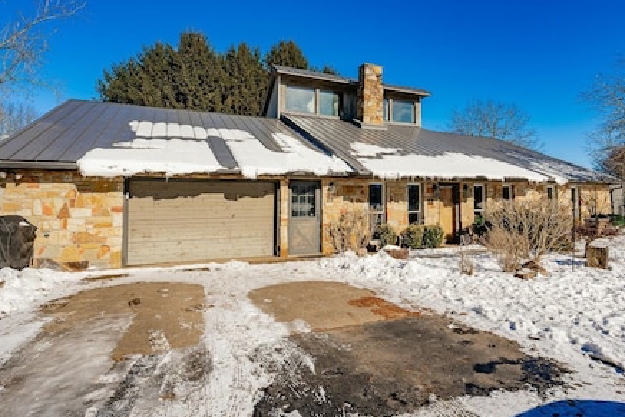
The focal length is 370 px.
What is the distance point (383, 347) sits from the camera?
4013mm

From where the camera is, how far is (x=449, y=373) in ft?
11.0

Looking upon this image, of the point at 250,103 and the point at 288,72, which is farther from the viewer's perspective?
the point at 250,103

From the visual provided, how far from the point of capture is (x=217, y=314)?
5273 millimetres

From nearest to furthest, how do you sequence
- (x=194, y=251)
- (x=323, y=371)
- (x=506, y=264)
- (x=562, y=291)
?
(x=323, y=371) < (x=562, y=291) < (x=506, y=264) < (x=194, y=251)

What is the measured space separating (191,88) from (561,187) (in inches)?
759

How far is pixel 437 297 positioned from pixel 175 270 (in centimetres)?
545

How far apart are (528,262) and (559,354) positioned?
396cm

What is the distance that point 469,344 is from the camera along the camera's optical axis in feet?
13.0

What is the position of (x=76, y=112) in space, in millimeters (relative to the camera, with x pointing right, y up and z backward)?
(-6889, 2891, -11667)

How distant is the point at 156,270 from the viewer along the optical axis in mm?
8375

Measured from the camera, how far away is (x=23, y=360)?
405 cm

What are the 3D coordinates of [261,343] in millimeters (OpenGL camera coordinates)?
(-521, -1431, -4221)

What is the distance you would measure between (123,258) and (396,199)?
7.20 metres

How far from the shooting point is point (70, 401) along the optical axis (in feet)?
10.5

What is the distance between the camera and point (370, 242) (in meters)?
9.74

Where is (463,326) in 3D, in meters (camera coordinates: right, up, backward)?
(1.87, -1.43, -4.55)

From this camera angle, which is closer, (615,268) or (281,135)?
(615,268)

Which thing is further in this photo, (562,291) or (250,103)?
(250,103)

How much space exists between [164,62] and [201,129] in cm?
1277

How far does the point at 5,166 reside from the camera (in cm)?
774

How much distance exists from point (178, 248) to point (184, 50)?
672 inches

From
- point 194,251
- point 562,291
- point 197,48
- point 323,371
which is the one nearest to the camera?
point 323,371
